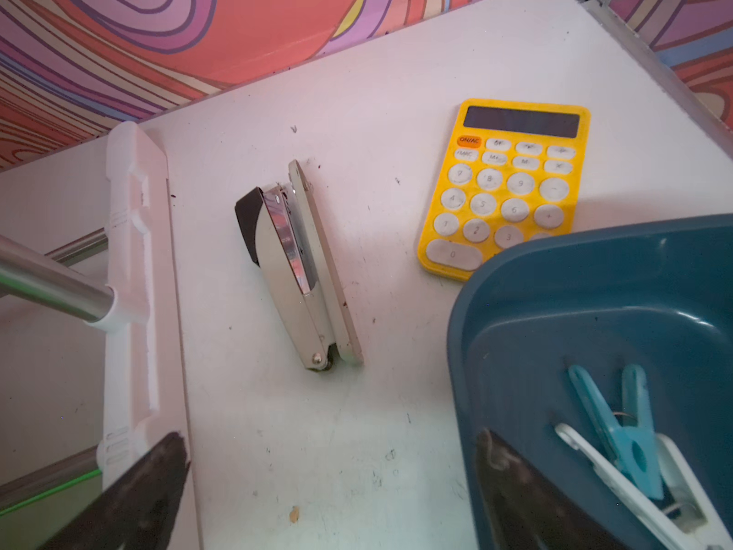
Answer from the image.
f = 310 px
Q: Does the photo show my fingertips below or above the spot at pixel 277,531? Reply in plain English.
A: In the photo, the fingertips are above the spot at pixel 277,531.
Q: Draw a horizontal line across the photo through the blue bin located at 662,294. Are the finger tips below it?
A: Yes.
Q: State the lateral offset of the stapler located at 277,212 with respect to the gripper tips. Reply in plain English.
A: I'd say 41 mm to the left.
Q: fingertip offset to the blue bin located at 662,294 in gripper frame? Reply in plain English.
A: 180 mm to the right, 4 mm up and 83 mm forward from the fingertips.
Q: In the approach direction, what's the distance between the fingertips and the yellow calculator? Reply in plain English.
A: 153 mm forward.
